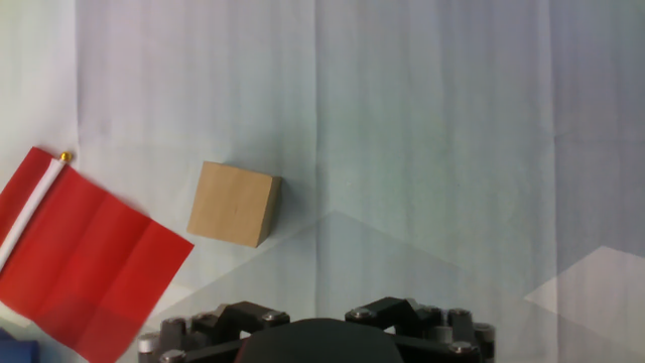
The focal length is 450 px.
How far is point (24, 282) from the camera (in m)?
0.42
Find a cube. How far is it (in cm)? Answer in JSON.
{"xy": [236, 196], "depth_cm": 36.6}
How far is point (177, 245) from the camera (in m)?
0.42
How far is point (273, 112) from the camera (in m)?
0.42
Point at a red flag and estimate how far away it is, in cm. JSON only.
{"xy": [97, 258], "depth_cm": 41.9}
